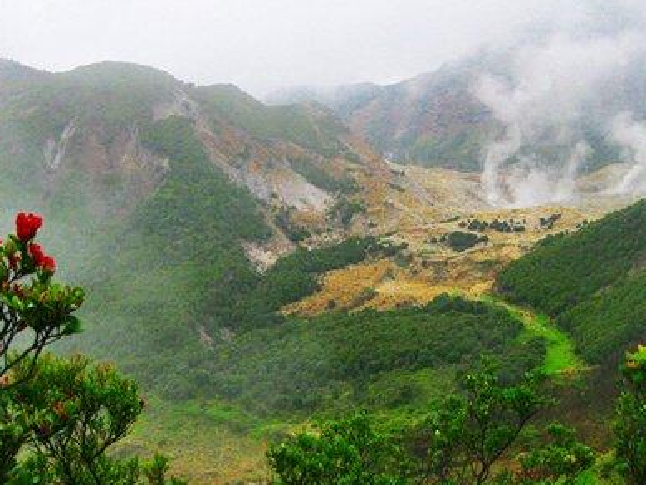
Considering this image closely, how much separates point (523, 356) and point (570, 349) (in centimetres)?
420

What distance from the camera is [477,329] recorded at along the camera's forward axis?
175 ft

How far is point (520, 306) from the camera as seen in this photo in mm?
61133

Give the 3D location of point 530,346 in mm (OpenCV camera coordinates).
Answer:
(15736, 7794, 48909)

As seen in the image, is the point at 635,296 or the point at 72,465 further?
the point at 635,296

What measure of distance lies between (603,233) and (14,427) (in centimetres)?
6897

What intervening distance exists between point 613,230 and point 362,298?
1075 inches

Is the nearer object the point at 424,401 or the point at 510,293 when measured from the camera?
the point at 424,401

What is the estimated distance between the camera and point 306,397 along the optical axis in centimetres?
4857

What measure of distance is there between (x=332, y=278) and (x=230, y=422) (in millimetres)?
33754

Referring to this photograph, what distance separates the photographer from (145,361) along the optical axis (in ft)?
198

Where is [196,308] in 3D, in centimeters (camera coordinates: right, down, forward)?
(-1293, 665, 7023)

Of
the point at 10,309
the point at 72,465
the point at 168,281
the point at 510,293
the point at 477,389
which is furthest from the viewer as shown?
the point at 168,281

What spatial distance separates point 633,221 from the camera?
215 ft

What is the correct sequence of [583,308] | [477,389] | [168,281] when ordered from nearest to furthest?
1. [477,389]
2. [583,308]
3. [168,281]

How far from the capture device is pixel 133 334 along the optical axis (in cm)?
6509

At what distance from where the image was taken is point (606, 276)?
2278 inches

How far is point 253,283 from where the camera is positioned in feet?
258

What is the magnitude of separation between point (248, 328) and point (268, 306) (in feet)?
14.2

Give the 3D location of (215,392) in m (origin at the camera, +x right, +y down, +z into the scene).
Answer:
(-8.29, 11.64, 53.47)

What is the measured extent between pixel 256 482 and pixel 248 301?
3794 cm

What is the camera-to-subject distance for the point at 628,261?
58806 mm

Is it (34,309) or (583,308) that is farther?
(583,308)
